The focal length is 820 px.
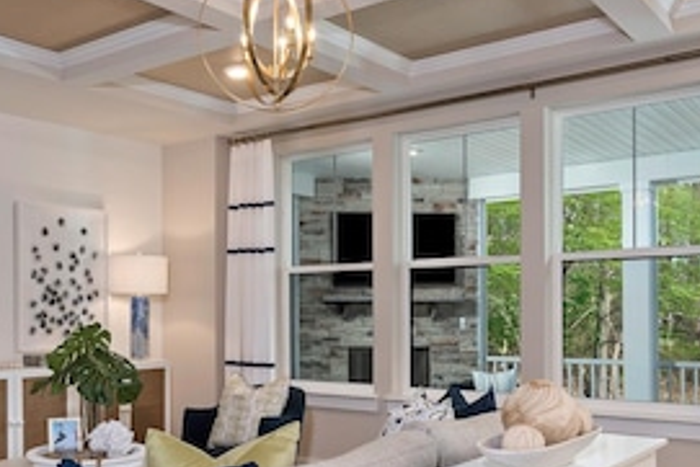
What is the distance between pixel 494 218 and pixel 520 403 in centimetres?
292

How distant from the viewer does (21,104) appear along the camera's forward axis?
517 centimetres

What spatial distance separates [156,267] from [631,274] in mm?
3154

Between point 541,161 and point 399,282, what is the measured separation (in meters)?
1.20

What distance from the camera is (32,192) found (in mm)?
5560

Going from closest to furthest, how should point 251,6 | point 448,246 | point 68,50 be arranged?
point 251,6 → point 68,50 → point 448,246

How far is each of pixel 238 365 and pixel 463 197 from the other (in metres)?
1.97

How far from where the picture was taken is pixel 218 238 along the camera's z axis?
6.22 m

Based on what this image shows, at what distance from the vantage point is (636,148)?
489 centimetres

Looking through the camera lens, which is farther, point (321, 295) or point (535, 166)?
point (321, 295)

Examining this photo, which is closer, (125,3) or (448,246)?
(125,3)

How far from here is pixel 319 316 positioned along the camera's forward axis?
601cm

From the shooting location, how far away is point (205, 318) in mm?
6212

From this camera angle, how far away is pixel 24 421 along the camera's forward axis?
480 cm

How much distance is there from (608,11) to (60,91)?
2.98 m

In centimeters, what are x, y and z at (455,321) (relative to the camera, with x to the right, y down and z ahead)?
(67, 59, 545)

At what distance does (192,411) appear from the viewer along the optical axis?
5.10 m

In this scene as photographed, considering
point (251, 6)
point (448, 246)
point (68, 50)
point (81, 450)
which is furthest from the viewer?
point (448, 246)

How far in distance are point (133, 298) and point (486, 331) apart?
2.57 meters

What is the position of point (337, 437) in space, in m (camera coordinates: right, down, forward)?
(-0.10, 1.43, 5.64)

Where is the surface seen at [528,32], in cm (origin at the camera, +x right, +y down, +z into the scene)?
(90, -102, 462)

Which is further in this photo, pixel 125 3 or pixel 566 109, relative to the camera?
pixel 566 109

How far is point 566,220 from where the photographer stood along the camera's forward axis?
5046 millimetres
